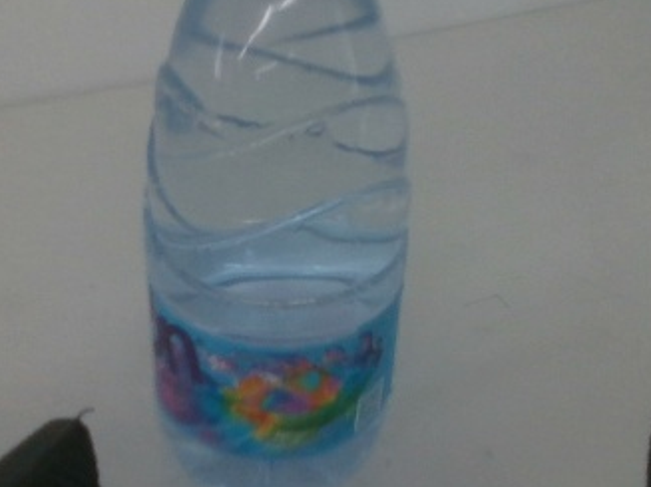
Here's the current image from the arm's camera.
Question: Relative to the camera, is the point at (371, 346) nearer than the point at (40, 72)?
Answer: Yes

Question: How far away does the point at (466, 134) sit from the point where this was shot? Tell me briefly.
Answer: Looks like 0.450 m.

Question: Check whether the distance from the camera to the point at (540, 247) is below 0.6 m.
Answer: Yes

